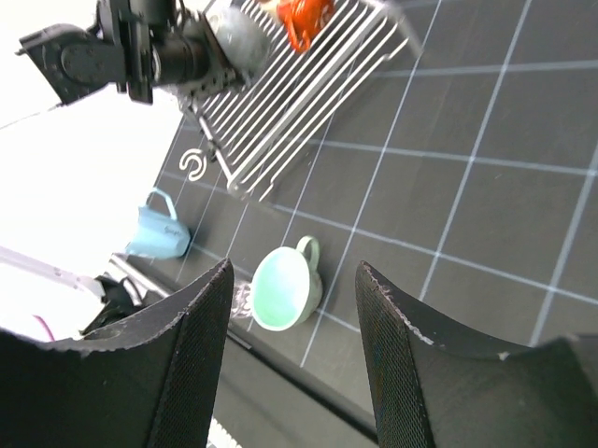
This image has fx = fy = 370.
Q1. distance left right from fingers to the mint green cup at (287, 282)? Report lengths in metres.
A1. My estimate is 0.015 m to the left.

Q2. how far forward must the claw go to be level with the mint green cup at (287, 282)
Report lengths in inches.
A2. It's 6.2 in.

